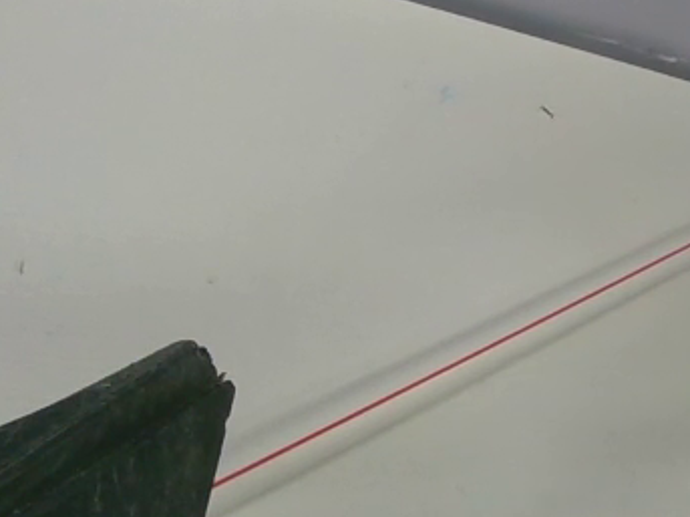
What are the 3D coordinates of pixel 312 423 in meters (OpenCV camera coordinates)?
(-0.015, 0.087, 0.472)

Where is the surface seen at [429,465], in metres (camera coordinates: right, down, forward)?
(0.048, 0.115, 0.483)

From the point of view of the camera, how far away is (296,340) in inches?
19.31

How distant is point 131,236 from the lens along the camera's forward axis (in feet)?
1.599

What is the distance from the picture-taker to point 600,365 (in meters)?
0.554

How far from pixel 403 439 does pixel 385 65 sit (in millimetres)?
262

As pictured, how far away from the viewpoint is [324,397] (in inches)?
18.92

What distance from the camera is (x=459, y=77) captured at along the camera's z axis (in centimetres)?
62.6

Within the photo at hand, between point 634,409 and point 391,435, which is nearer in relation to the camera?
point 391,435

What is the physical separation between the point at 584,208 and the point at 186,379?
517mm

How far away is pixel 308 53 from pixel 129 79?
0.119m

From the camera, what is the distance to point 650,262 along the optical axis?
606 mm

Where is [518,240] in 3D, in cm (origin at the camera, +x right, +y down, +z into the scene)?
(11.7, -1.2, 57.6)

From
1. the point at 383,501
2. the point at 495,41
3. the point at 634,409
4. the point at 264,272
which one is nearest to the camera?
the point at 383,501

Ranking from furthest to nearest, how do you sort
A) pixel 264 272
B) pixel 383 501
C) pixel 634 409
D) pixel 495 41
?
1. pixel 495 41
2. pixel 634 409
3. pixel 264 272
4. pixel 383 501

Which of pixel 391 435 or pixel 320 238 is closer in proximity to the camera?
pixel 391 435

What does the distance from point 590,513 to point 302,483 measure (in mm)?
176

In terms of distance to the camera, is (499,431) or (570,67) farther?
(570,67)

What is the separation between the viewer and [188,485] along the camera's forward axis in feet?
0.452

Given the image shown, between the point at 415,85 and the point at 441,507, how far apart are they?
0.288m

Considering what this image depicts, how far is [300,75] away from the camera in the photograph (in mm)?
575

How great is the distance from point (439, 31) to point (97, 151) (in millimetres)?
268

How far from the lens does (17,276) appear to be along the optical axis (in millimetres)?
457
